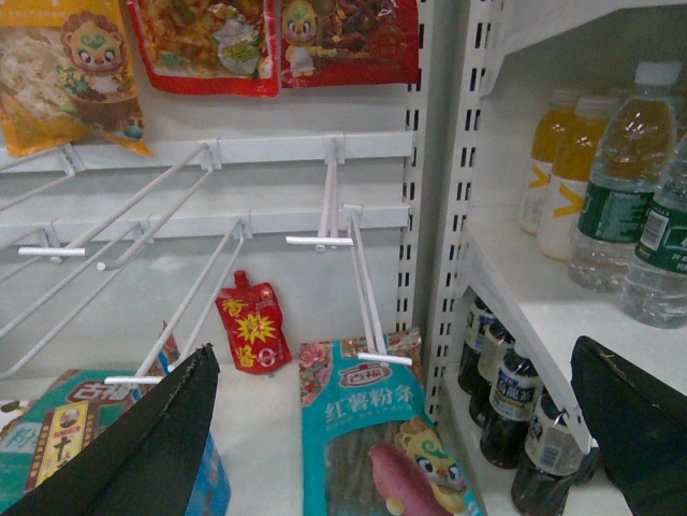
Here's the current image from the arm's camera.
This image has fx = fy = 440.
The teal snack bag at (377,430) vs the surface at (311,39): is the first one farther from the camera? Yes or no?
Yes.
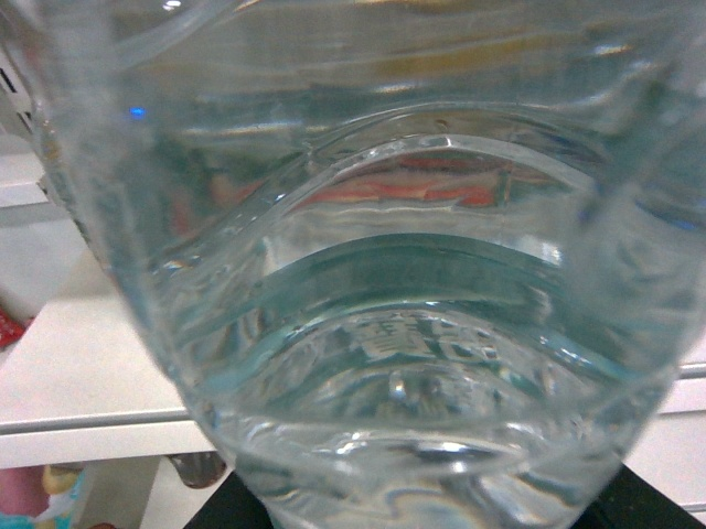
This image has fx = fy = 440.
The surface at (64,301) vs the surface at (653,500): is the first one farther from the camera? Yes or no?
Yes.
